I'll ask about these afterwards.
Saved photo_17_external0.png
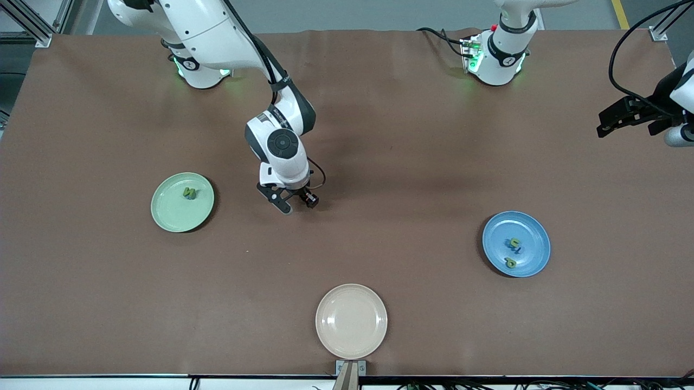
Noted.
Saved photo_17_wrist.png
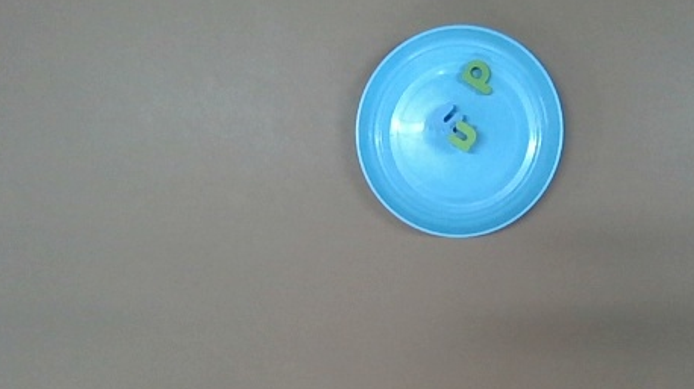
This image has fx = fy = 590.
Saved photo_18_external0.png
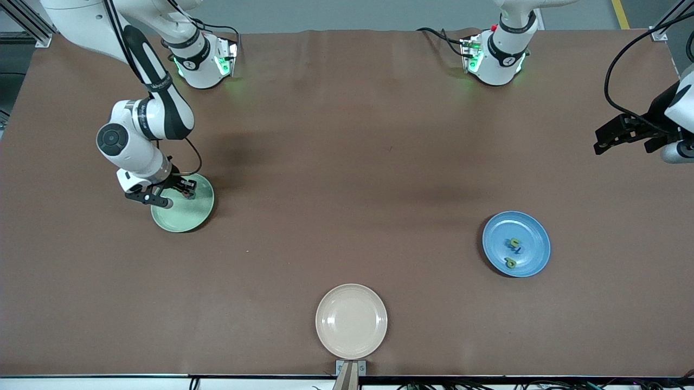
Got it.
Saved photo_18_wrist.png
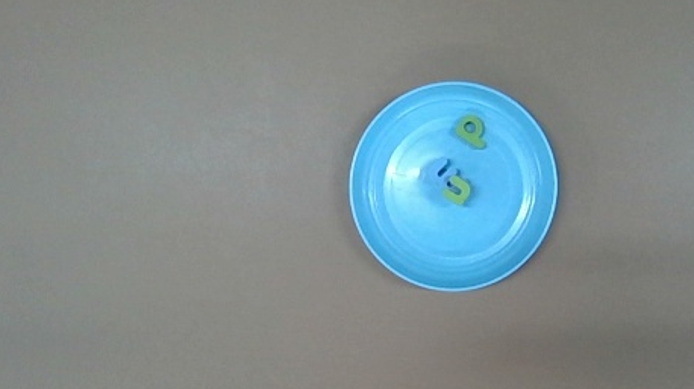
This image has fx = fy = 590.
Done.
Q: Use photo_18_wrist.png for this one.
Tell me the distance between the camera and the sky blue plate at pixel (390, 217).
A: 23.2 in
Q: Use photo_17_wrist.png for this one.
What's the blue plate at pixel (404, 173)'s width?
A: 7.9 in
